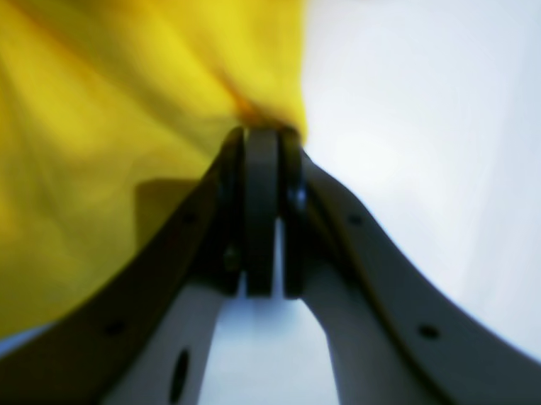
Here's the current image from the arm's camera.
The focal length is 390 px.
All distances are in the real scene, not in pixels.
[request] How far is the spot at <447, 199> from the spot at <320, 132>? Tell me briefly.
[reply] Around 43 millimeters, point to point.
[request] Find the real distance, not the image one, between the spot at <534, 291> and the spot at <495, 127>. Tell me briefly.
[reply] 56 millimeters or so.
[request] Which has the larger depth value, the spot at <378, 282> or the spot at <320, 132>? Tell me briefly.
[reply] Farther: the spot at <320, 132>
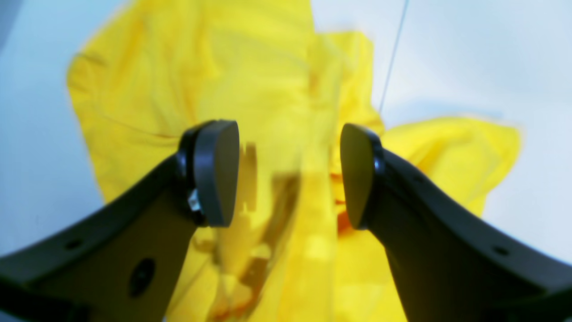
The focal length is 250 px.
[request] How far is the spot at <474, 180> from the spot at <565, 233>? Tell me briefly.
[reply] Around 84 millimeters, point to point.
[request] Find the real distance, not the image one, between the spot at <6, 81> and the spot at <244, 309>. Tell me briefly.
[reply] 338 millimeters or so.
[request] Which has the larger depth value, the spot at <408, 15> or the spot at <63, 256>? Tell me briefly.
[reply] Farther: the spot at <408, 15>
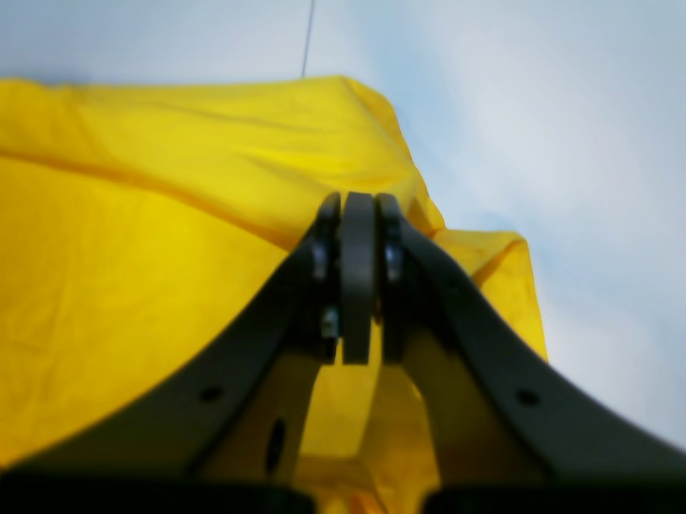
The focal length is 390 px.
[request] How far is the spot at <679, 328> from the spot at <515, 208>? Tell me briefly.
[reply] Around 84 millimeters, point to point.
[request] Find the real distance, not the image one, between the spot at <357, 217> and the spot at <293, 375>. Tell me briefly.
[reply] 41 millimeters or so.
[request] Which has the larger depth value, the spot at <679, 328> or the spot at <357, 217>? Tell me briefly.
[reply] Farther: the spot at <679, 328>
